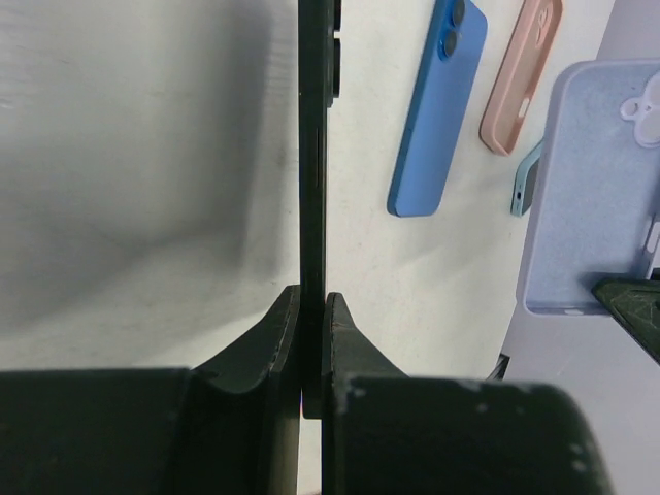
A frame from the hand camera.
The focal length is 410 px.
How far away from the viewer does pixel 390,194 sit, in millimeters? It's roughly 278 mm from the lens.
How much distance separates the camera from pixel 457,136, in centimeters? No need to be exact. Looks like 31 cm.
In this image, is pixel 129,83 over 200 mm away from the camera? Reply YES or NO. NO.
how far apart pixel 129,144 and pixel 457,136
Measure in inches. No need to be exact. 10 in
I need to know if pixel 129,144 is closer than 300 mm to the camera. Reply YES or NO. YES.
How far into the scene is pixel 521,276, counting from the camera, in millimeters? About 258 mm.
